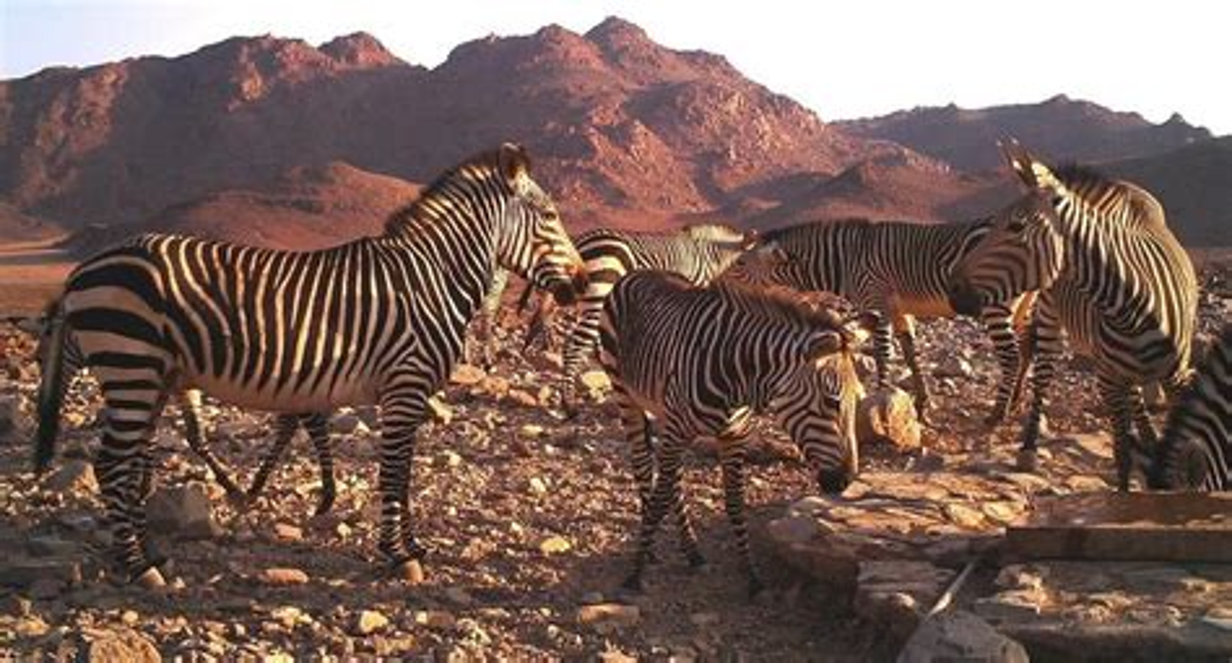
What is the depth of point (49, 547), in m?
7.438
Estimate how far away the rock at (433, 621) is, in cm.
667.2
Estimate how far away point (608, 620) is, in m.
6.910
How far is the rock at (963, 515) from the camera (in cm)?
757.8
